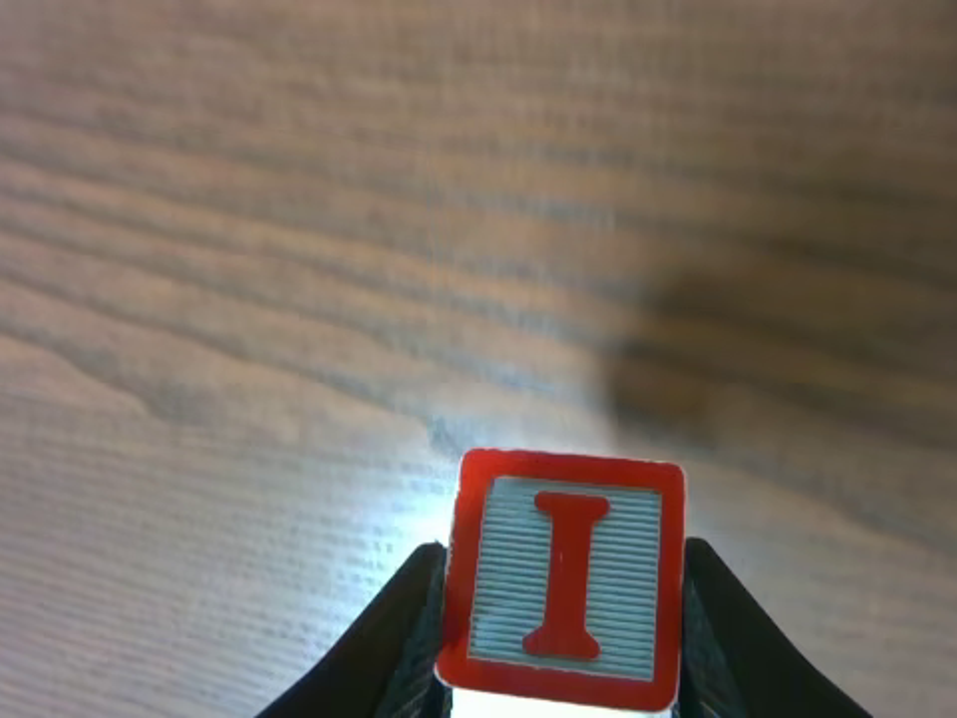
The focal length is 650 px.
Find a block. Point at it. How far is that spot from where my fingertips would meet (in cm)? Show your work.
Where the fingertips would meet: at (546, 593), depth ≈ 9.5 cm
Block: at (565, 551), depth ≈ 8.1 cm
Forward = object depth - fingertip depth = 8.1 - 9.5 = -1.4 cm
Right of the fingertips ≈ 0.2 cm
Down from the fingertips ≈ -1.0 cm
Distance = sqrt(forward^2 + right^2 + down^2) = sqrt((-1.4)^2 + 0.2^2 + (-1.0)^2) = 1.7 cm
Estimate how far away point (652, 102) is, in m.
0.139
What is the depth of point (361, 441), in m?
0.158
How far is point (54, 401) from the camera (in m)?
0.179
